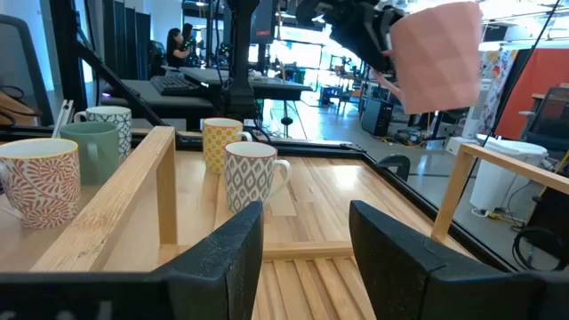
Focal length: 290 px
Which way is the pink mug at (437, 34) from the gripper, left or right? I'd say right.
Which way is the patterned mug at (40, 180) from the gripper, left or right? I'd say left.
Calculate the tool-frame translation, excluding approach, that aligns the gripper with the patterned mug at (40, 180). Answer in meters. It's 0.310 m to the left and 0.090 m down.
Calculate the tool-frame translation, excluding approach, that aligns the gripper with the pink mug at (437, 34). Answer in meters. To line the gripper up with the pink mug at (437, 34) in its own frame, it should move 0.147 m to the right and 0.075 m up.
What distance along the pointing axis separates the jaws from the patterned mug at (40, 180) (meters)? 0.227 m along the approach axis.
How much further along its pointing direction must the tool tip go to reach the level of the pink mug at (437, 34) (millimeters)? About 221 mm along the axis.
